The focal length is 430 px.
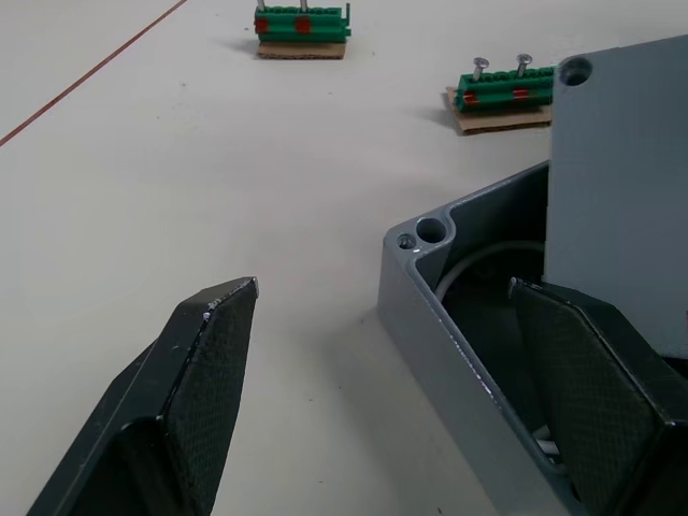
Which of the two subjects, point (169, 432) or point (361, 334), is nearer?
point (169, 432)

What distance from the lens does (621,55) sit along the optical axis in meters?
0.10

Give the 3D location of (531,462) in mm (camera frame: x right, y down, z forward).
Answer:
(35, 38, 77)

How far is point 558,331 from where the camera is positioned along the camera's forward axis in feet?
0.26

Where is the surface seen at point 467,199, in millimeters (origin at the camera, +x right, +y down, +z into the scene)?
(32, -15, 110)

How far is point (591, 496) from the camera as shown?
0.07 metres

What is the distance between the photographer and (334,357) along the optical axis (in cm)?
12.7

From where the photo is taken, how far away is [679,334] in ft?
0.25

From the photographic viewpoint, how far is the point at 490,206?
118mm

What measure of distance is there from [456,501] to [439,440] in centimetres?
1.5

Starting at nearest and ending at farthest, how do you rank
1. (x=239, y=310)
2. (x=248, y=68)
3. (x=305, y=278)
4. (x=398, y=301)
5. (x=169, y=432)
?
(x=169, y=432)
(x=239, y=310)
(x=398, y=301)
(x=305, y=278)
(x=248, y=68)

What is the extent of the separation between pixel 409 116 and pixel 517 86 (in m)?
0.05

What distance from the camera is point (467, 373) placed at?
90 millimetres

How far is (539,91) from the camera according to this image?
18.3cm

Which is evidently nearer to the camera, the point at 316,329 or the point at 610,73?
the point at 610,73

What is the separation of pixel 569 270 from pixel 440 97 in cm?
13.2

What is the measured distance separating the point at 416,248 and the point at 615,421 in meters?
0.05

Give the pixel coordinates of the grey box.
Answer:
(450, 311)
